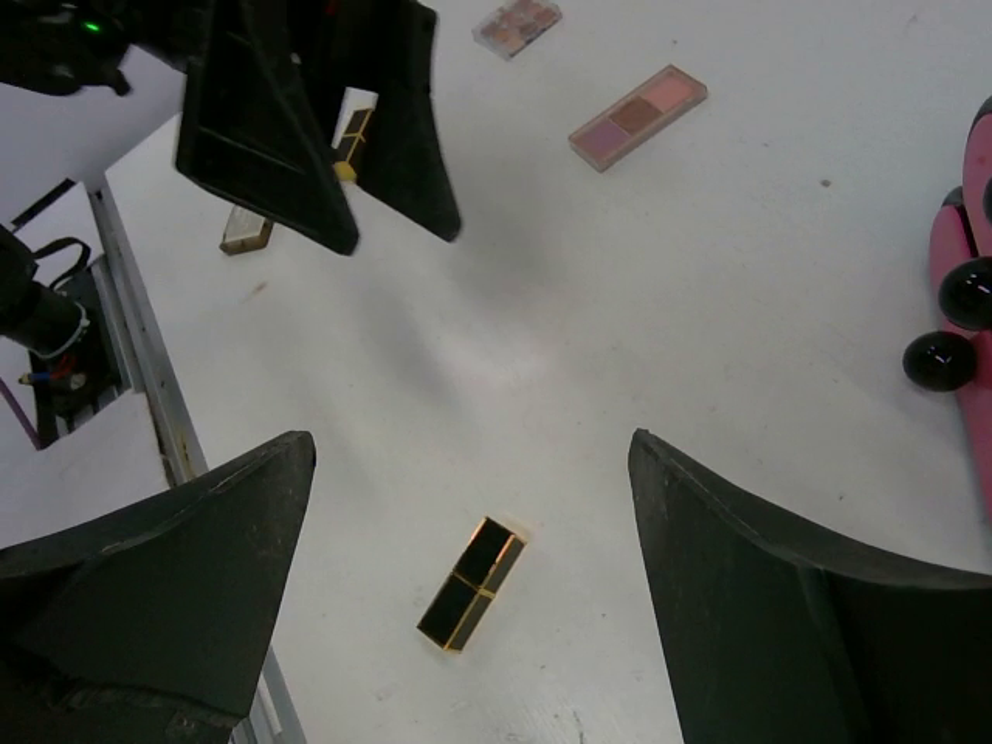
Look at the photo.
Do I correct left or right to get aligned with the black knob at column 938, row 360?
Answer: Right.
Would the black knob at column 938, row 360 remain out ahead of the end effector after it moves 0.2 metres forward?
Answer: No.
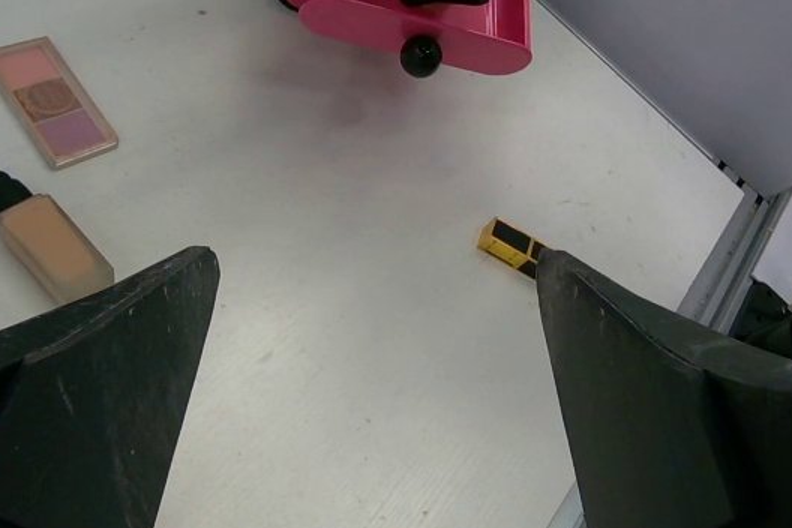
Do I correct left or right to get aligned with the tan bottle?
Answer: Left.
Would the tan bottle remain out ahead of the end effector after it moves 0.3 metres forward?
Answer: No.
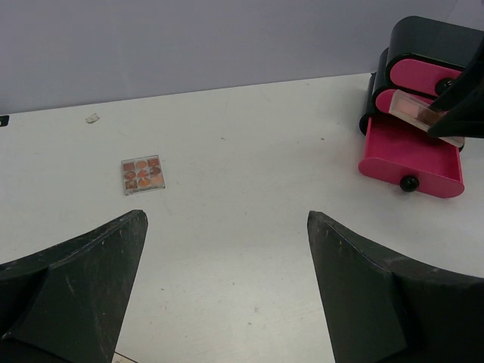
Do I correct left or right to get aligned with the eyeshadow palette at column 141, row 172?
Answer: Left.
Would the eyeshadow palette at column 141, row 172 remain out ahead of the end effector after it moves 0.55 metres forward?
Answer: No.
